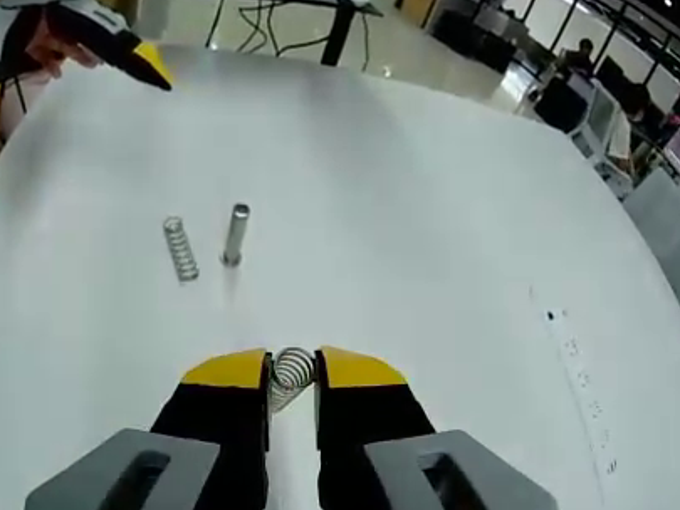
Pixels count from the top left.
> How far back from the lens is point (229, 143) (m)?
0.346 m
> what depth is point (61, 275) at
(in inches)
7.8 in
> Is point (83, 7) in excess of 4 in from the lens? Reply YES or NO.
YES
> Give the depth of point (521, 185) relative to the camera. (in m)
0.531 m
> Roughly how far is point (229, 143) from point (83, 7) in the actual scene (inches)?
8.1 in
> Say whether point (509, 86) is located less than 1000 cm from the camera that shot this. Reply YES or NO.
YES
